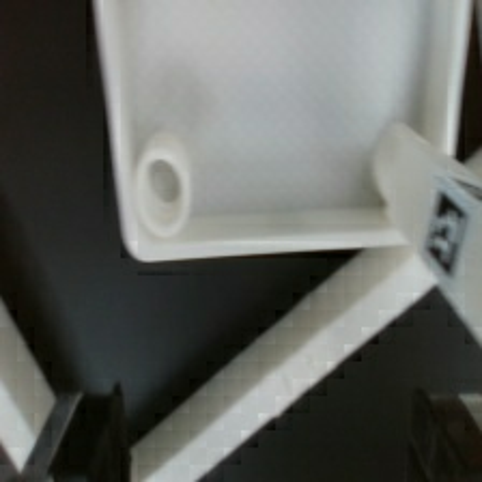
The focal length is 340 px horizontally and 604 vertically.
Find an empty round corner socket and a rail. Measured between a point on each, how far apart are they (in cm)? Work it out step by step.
Empty round corner socket: at (162, 190), depth ≈ 23.1 cm
Rail: at (302, 356), depth ≈ 24.7 cm
Offset in the image plane ≈ 11.8 cm
Depth offset = 24.7 − 23.1 = 1.6 cm
Distance = √(offset in the image plane² + depth offset²) = √(11.8² + 1.6²) = 11.9 cm
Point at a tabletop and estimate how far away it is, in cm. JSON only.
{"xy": [227, 323], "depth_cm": 26.9}
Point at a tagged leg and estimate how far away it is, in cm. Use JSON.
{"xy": [442, 205], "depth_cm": 17.6}
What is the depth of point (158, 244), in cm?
21.7
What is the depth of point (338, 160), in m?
0.245
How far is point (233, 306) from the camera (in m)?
0.266
